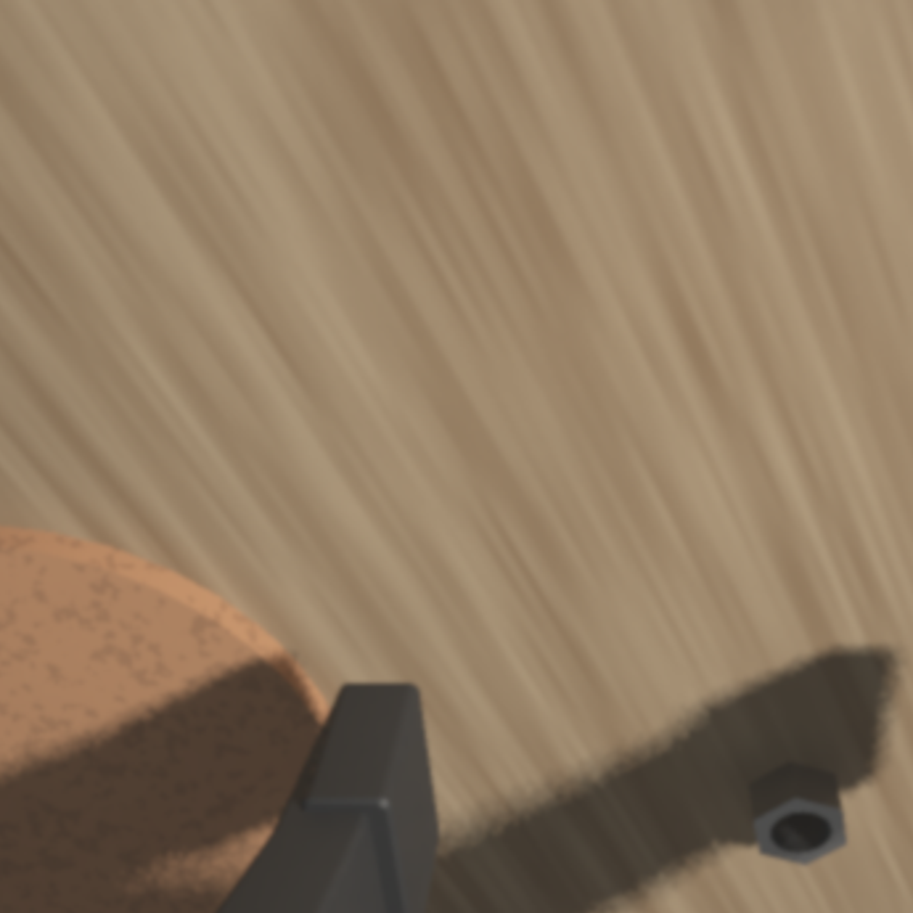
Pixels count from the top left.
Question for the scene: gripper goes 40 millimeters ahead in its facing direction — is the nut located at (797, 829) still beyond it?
No.

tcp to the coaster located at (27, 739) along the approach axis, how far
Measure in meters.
0.015 meters.

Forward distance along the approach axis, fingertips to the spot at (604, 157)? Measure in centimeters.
1.7 centimeters.

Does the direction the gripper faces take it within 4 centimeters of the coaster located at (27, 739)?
No.

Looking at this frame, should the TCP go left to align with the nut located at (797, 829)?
No.

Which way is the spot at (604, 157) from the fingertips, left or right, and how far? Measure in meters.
Left by 0.015 meters.

